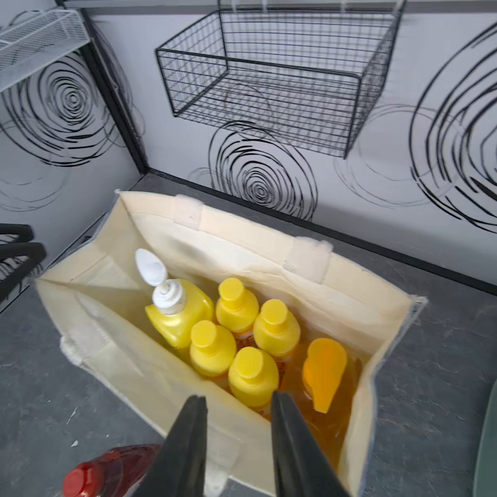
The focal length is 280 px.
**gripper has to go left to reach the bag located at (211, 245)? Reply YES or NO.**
YES.

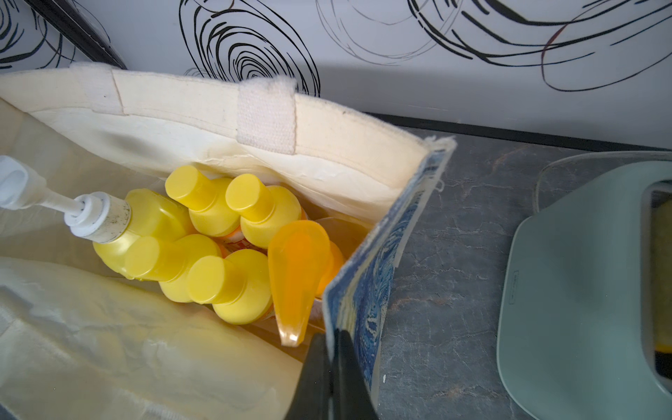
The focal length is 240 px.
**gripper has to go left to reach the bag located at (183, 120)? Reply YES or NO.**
YES.

